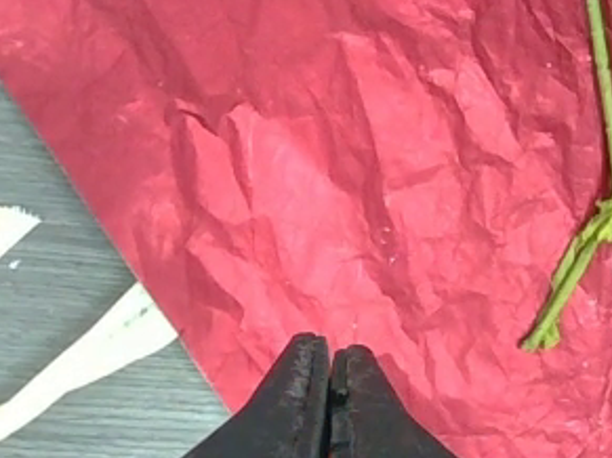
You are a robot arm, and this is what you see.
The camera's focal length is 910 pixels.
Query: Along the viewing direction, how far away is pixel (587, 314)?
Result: Maybe 33.9 centimeters.
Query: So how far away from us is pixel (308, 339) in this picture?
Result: Somewhere near 14.8 centimeters.
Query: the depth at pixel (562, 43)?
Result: That's 33.7 centimeters.
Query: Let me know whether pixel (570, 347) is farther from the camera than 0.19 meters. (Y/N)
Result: Y
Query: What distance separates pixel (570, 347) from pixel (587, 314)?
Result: Roughly 1.4 centimeters.
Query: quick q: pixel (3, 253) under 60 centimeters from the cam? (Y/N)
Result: Y
